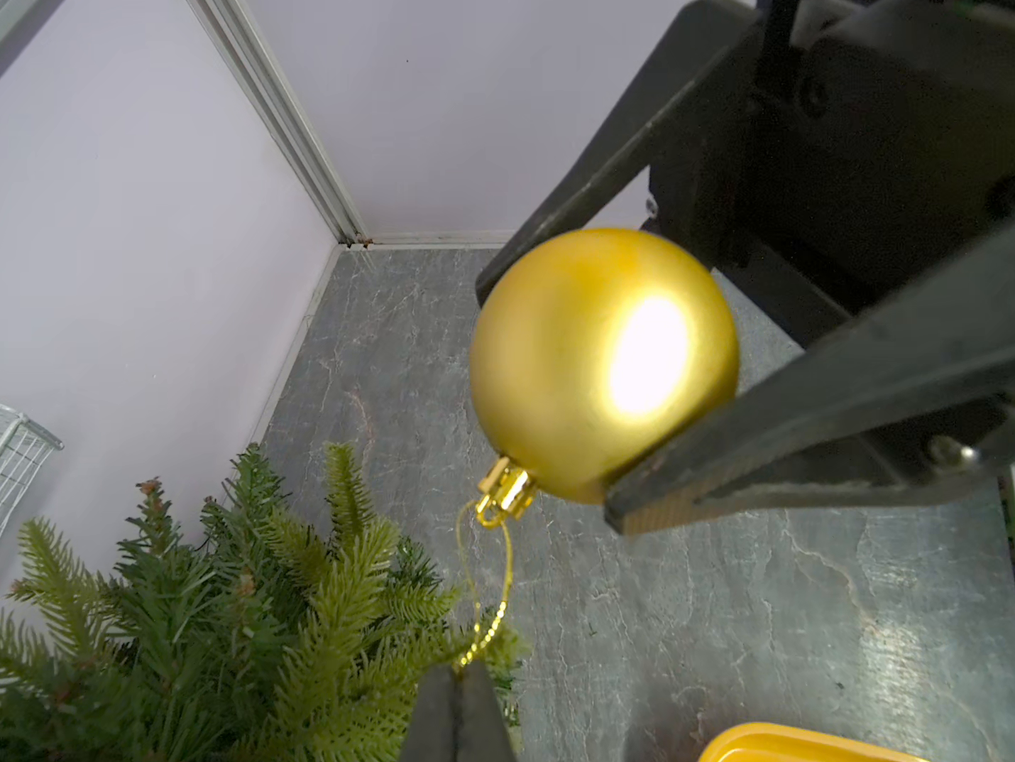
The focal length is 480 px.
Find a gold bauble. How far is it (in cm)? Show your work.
Position in the image: (603, 356)
Edges: (470, 377), (738, 353)
Size in pixels = √((738 − 470)² + (377 − 353)²) = 269 px
True size ≈ 5.0 cm
Depth = focal length × true size ÷ size in pixels = 480 × 5.0 ÷ 269 = 8.9 cm
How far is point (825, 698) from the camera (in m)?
0.346
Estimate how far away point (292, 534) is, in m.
0.235
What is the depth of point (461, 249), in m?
0.644
